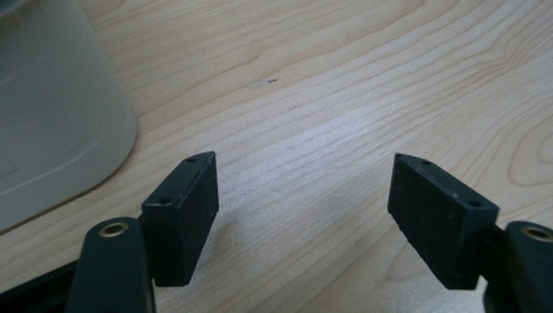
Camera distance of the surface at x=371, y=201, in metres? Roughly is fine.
0.12
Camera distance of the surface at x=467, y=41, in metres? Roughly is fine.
0.18
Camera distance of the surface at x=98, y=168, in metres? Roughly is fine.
0.11
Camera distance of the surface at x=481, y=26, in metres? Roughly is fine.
0.18
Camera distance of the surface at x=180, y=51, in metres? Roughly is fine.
0.16
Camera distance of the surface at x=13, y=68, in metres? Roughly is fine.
0.07
